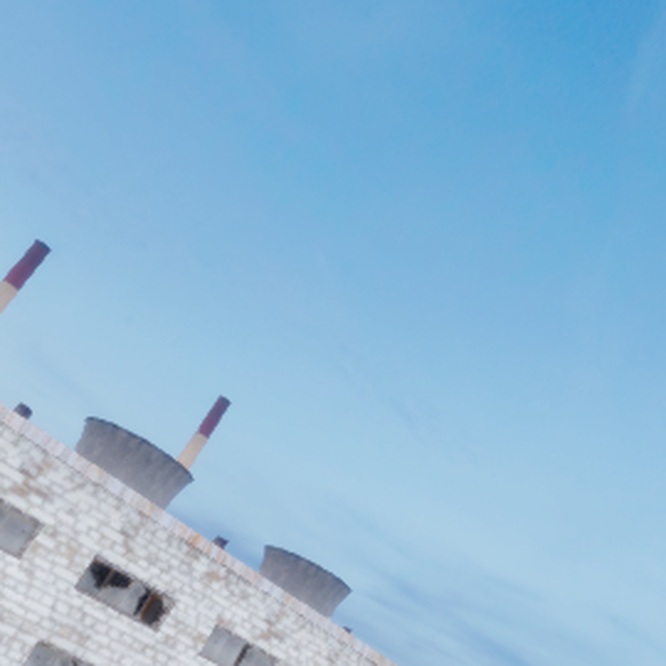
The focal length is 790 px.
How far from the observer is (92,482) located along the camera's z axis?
22076mm

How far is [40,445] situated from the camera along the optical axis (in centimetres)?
2107

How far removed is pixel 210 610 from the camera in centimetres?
2388

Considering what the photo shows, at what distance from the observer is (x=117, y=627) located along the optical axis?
2209 cm

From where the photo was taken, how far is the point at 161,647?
74.9 ft

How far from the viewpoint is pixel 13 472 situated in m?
20.9

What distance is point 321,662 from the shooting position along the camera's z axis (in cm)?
2632

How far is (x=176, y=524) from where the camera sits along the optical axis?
2319 cm
